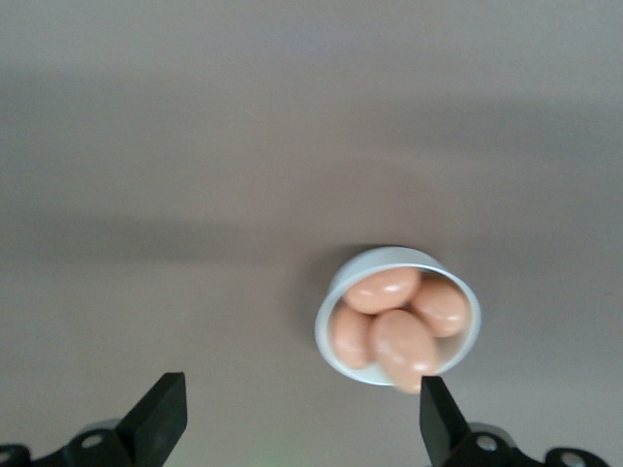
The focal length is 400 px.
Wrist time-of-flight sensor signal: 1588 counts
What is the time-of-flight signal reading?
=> 1588 counts
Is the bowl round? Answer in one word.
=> Yes
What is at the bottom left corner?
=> a gripper finger
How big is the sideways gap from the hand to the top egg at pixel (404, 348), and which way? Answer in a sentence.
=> With respect to the gripper tips, the lateral displacement of the top egg at pixel (404, 348) is 61mm right.
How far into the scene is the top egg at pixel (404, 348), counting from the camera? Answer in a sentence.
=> The top egg at pixel (404, 348) appears at a camera distance of 275mm.
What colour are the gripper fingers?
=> black
